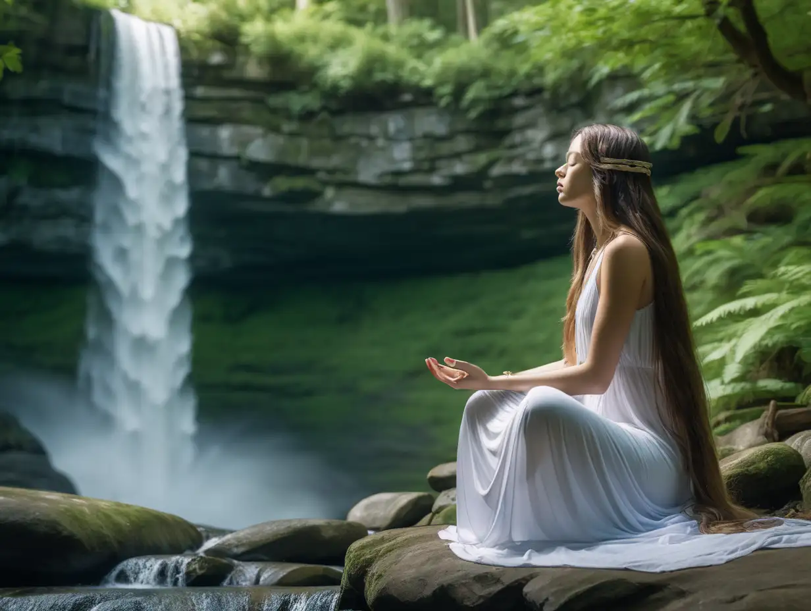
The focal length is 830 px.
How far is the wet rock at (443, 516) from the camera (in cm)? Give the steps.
Edge pixels: (430, 521), (456, 521)
Real size: about 24.2 cm
Apparent size = 456 - 430 = 26 px
Distance from the camera = focal length * real size / apparent size = 830 * 24.2 / 26 = 772.5 cm
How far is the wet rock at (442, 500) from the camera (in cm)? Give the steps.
Edge pixels: (455, 487), (432, 512)
Real size: about 35.1 cm
Apparent size = sqrt((455 - 432)^2 + (512 - 487)^2) = 34 px
Distance from the camera = focal length * real size / apparent size = 830 * 35.1 / 34 = 856.9 cm
